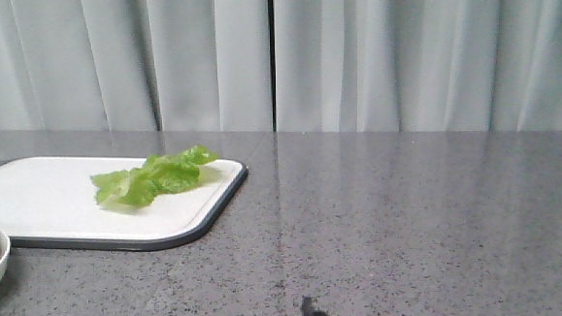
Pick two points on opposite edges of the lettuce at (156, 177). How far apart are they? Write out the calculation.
True size ~ 13.7 cm
Edge pixels: (95, 199), (217, 157)
Size in the image = sqrt((217 - 95)**2 + (199 - 157)**2) = 129 px
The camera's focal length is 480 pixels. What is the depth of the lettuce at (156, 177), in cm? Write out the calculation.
Distance = focal length * true size / size in the image = 480 * 13.7 / 129 = 51.0 cm
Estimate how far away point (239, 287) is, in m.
0.333
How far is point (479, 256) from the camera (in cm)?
36.7
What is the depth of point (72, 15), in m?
0.746
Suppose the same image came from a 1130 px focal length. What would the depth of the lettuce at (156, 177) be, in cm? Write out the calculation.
Distance = focal length * true size / size in the image = 1130 * 13.7 / 129 = 120.0 cm
